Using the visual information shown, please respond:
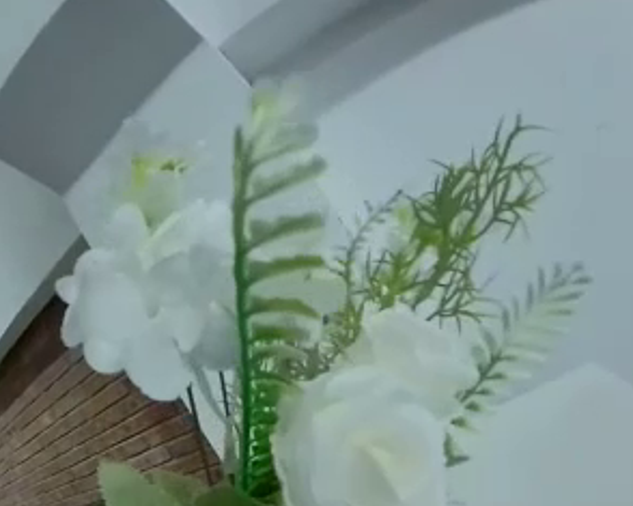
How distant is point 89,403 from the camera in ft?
2.533

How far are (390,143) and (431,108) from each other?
0.107 meters

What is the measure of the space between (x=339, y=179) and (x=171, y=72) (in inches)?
14.01

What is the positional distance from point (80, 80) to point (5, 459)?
163.5 centimetres

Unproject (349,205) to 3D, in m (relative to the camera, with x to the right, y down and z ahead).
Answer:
(0.065, -0.092, 0.666)

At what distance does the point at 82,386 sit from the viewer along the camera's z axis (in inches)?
30.46

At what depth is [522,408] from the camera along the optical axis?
0.407m

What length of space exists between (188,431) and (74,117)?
771 millimetres

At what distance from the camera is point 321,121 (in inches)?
26.49

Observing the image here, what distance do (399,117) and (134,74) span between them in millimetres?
474

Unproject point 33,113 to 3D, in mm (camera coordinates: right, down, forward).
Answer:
(-458, -281, 445)

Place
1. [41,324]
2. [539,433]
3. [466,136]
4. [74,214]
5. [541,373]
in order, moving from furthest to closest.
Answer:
1. [41,324]
2. [466,136]
3. [74,214]
4. [541,373]
5. [539,433]

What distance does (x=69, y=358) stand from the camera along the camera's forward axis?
0.777 m

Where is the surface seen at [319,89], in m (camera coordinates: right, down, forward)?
(0.014, -0.330, 0.673)

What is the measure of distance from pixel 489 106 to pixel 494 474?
0.639m

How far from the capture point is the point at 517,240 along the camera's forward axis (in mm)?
628

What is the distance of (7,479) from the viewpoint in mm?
865

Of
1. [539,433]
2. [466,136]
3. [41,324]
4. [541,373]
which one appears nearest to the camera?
[539,433]

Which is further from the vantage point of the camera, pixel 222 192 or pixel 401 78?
pixel 401 78

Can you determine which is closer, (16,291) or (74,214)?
(74,214)

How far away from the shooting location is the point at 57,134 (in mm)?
487

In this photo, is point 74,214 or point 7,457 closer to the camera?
point 74,214

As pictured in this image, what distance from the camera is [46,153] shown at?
0.497 m
